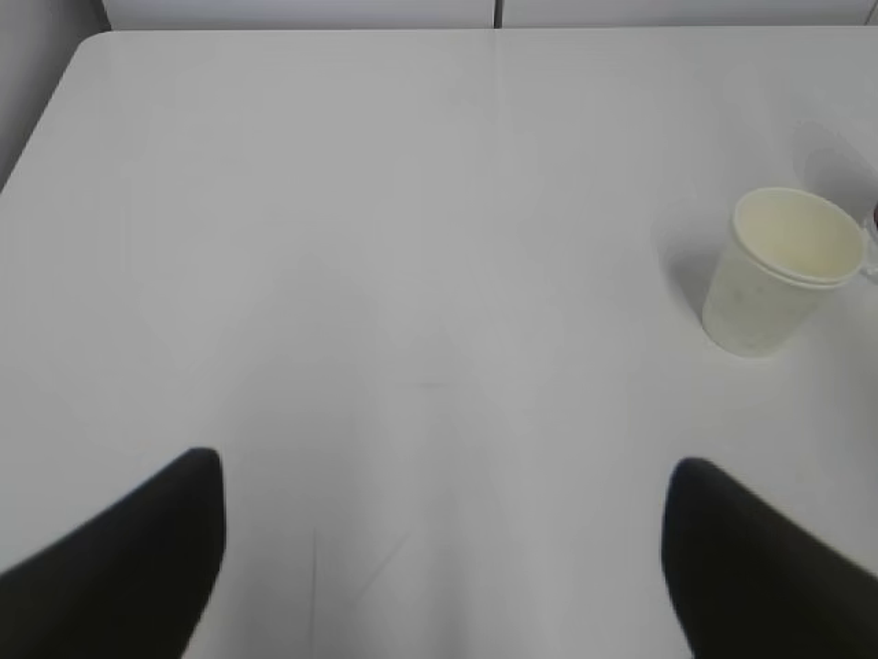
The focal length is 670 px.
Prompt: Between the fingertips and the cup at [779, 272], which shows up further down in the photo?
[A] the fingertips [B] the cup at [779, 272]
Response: [A]

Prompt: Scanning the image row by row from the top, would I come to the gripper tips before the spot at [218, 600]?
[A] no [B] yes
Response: [B]

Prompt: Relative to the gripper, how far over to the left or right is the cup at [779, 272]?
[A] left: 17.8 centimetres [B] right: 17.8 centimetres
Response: [B]

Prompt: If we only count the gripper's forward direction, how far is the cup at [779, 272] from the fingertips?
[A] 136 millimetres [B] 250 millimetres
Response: [B]

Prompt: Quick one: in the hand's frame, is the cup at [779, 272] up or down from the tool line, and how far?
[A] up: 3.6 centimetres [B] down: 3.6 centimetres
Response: [B]

